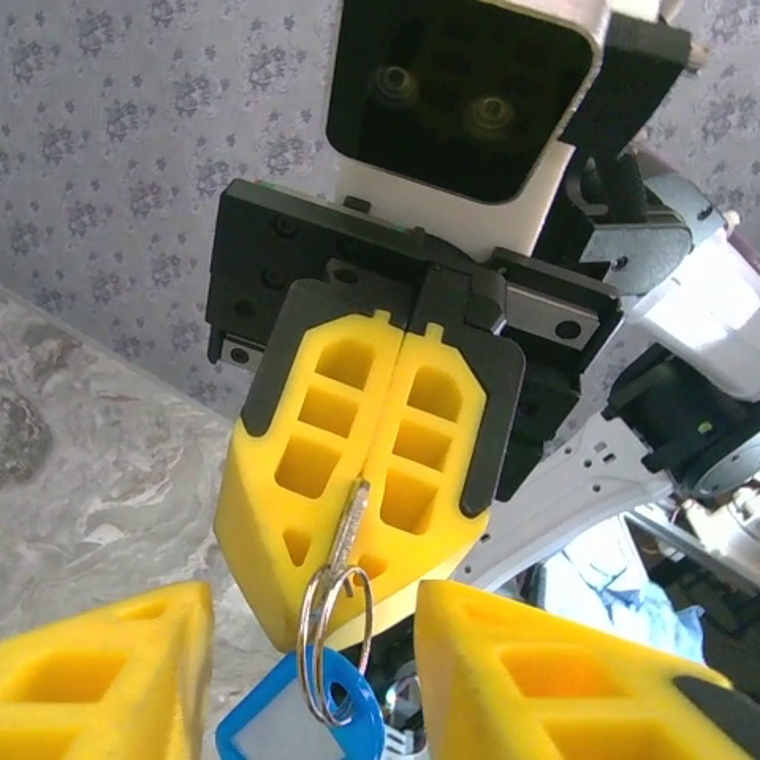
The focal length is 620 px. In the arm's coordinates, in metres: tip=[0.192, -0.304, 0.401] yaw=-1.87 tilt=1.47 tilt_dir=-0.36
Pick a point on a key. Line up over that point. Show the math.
Key: pixel (350, 520)
Spot straight below the gripper: (285, 648)
Offset right in the image ≈ 0.004 m
Offset up in the image ≈ 0.018 m
Image right, in the arm's axes = (cos(yaw), sin(yaw)) = (cos(-1.87), sin(-1.87)) = (-0.295, -0.956)
Image up, in the arm's axes = (-sin(yaw), cos(yaw)) = (0.956, -0.295)
Move = offset right × image right + offset up × image up = 0.004 × (-0.295, -0.956) + 0.018 × (0.956, -0.295) = (0.016, -0.009) m
New position = tip + move = (0.192, -0.304) + (0.016, -0.009) = (0.208, -0.313) m
Length of the move = √(0.016² + (-0.009)²) = 0.018 m
Lined up before moving (within 0.02 m)? 0.018 < 0.02, so yes
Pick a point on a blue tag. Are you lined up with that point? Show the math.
Blue tag: pixel (298, 721)
Spot straight below the gripper: (285, 648)
Offset right in the image ≈ 0.010 m
Offset up in the image ≈ -0.001 m
Image right, in the arm's axes = (cos(yaw), sin(yaw)) = (cos(-1.87), sin(-1.87)) = (-0.295, -0.956)
Image up, in the arm's axes = (-sin(yaw), cos(yaw)) = (0.956, -0.295)
Move = offset right × image right + offset up × image up = 0.010 × (-0.295, -0.956) + (-0.001) × (0.956, -0.295) = (-0.004, -0.009) m
New position = tip + move = (0.192, -0.304) + (-0.004, -0.009) = (0.188, -0.313) m
Length of the move = √((-0.004)² + (-0.009)²) = 0.010 m
Lined up (within 0.02 m)? 0.010 < 0.02, so yes
